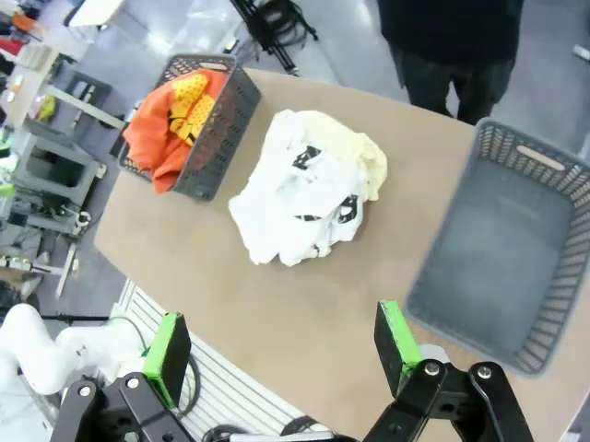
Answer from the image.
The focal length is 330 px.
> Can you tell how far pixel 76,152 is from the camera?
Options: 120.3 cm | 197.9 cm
197.9 cm
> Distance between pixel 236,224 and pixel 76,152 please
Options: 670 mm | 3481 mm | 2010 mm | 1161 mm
2010 mm
